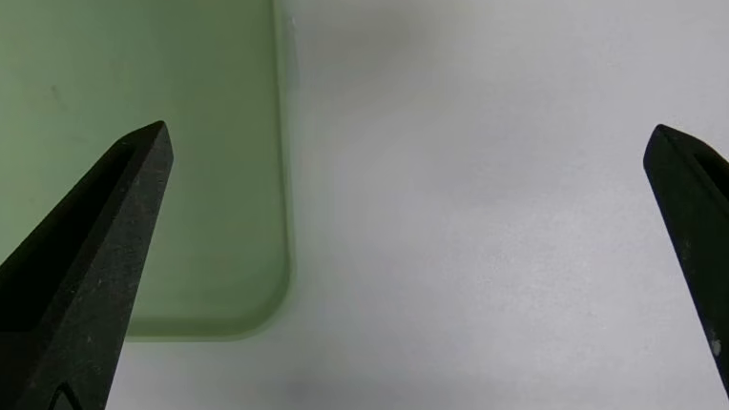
In this picture, how far from the camera is the spot at [41, 62]?
I'd estimate 0.275m.
What distance separates the spot at [436, 27] from the spot at [621, 84]?
Estimated: 0.083m.
Given 0.19m, is the spot at [242, 11] nearer the camera than that? (Y/N)
N
What's the z-distance of the spot at [346, 206] from the camera?
Maybe 0.279m.
I want to know how far the spot at [281, 17] is from the camera.
Estimated at 0.266m.
What distance is there between the spot at [346, 206] and the spot at [242, 11]?
About 0.097m apart.
Let me know the depth of the spot at [280, 119].
Depth: 0.273m.
